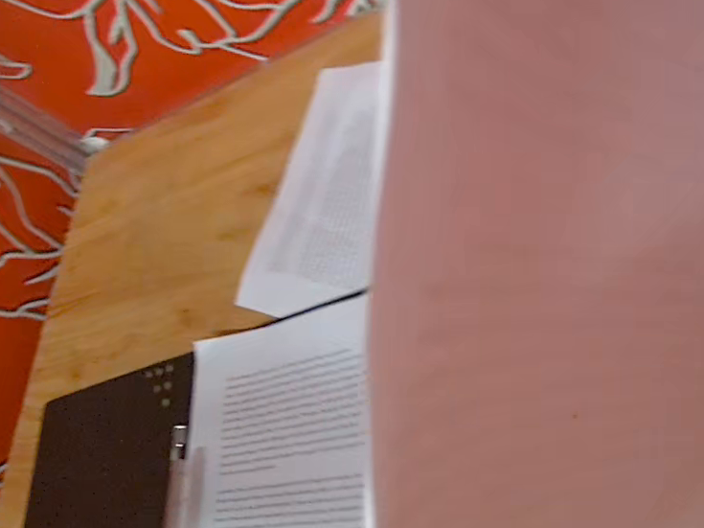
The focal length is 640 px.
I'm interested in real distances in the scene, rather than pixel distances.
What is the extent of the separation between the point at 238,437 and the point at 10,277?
1.602 feet

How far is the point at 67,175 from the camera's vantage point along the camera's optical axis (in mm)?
906

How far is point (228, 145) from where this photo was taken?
663mm

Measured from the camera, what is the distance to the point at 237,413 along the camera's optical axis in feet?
1.649

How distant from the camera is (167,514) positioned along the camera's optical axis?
20.17 inches

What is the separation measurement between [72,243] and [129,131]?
6.21 inches

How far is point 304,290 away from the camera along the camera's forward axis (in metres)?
0.506

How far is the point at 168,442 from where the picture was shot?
547 millimetres

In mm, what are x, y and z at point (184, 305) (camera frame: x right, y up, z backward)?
(-157, -39, -610)

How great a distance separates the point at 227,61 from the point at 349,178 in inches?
10.83

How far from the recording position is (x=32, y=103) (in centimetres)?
84.7

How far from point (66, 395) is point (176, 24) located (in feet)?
1.244

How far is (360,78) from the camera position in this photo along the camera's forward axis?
1.839 feet

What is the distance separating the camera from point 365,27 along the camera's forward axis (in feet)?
1.921

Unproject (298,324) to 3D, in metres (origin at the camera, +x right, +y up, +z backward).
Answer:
(-0.041, -0.046, -0.495)

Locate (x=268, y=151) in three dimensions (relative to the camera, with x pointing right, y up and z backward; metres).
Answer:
(-0.076, 0.092, -0.610)

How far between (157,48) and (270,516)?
19.41 inches
